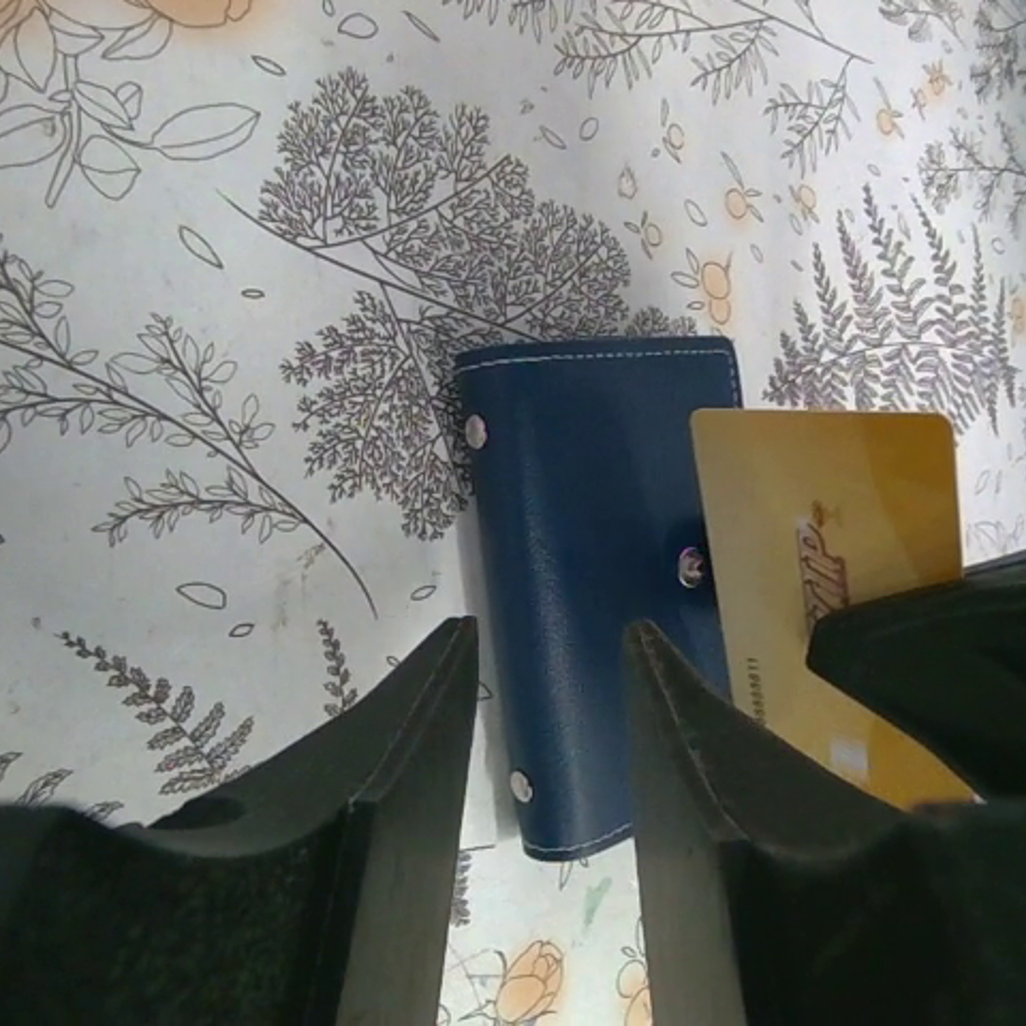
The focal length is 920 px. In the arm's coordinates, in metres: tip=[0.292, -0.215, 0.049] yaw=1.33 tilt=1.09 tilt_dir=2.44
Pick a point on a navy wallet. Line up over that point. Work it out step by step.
Navy wallet: pixel (576, 407)
Where the gripper would land: (411, 625)
Error right in the picture ≈ 0.027 m
Error up in the picture ≈ 0.044 m
Picture right, in the arm's axes = (cos(yaw), sin(yaw)) = (cos(1.33), sin(1.33)) = (0.238, 0.971)
Picture up, in the arm's axes = (-sin(yaw), cos(yaw)) = (-0.971, 0.238)
Move = error right × picture right + error up × picture up = 0.027 × (0.238, 0.971) + 0.044 × (-0.971, 0.238) = (-0.036, 0.037) m
Target = tip + move = (0.292, -0.215) + (-0.036, 0.037) = (0.256, -0.178) m
Length of the move = √((-0.036)² + 0.037²) = 0.052 m
Lined up before the move (within 0.02 m)? 0.052 ≥ 0.02, so no
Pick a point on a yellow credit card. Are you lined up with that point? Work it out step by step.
Yellow credit card: pixel (828, 486)
Where the gripper would land: (411, 625)
Error right in the picture ≈ 0.052 m
Error up in the picture ≈ 0.026 m
Picture right, in the arm's axes = (cos(yaw), sin(yaw)) = (cos(1.33), sin(1.33)) = (0.238, 0.971)
Picture up, in the arm's axes = (-sin(yaw), cos(yaw)) = (-0.971, 0.238)
Move = error right × picture right + error up × picture up = 0.052 × (0.238, 0.971) + 0.026 × (-0.971, 0.238) = (-0.013, 0.057) m
Target = tip + move = (0.292, -0.215) + (-0.013, 0.057) = (0.279, -0.158) m
Length of the move = √((-0.013)² + 0.057²) = 0.058 m
Lined up (within 0.02 m)? 0.058 ≥ 0.02, so no
